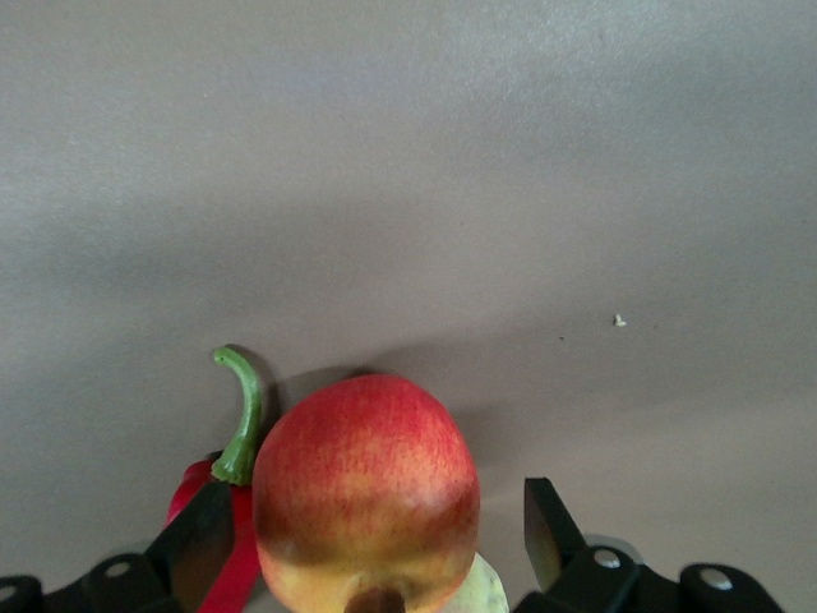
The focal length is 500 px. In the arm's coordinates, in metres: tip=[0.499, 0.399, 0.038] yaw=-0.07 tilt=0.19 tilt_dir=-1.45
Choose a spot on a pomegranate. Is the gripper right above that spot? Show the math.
Pomegranate: pixel (368, 479)
Where the gripper would land: (379, 488)
Error right in the picture ≈ -0.001 m
Error up in the picture ≈ 0.021 m
Picture right, in the arm's axes = (cos(yaw), sin(yaw)) = (cos(-0.07), sin(-0.07)) = (0.998, -0.070)
Picture up, in the arm's axes = (-sin(yaw), cos(yaw)) = (0.070, 0.998)
Move = error right × picture right + error up × picture up = -0.001 × (0.998, -0.070) + 0.021 × (0.070, 0.998) = (0.000, 0.021) m
Goal = tip + move = (0.499, 0.399) + (0.000, 0.021) = (0.499, 0.420) m
Distance to move = √(0.000² + 0.021²) = 0.021 m
Lined up (within 0.02 m)? 0.021 ≥ 0.02, so no
